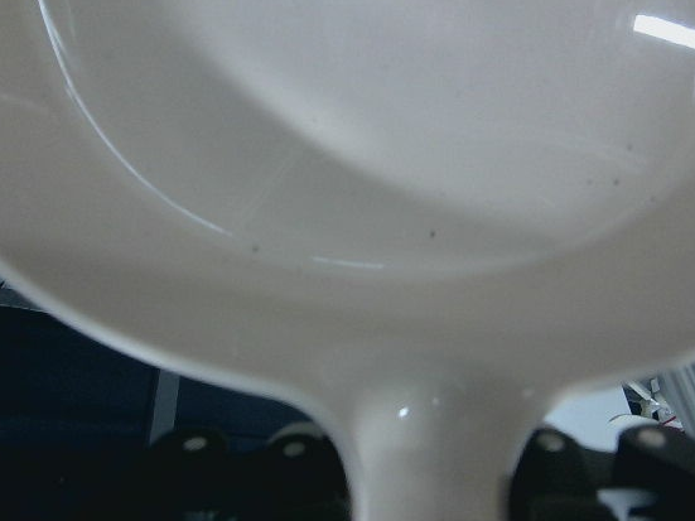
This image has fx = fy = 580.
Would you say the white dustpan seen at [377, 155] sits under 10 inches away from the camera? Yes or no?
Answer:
Yes
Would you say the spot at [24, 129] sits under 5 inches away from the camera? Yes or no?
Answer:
No
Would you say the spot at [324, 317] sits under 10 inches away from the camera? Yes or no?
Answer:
Yes
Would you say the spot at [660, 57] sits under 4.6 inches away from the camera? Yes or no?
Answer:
No
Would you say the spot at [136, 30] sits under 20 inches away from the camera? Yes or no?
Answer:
Yes
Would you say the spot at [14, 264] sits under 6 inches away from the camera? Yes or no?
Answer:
Yes
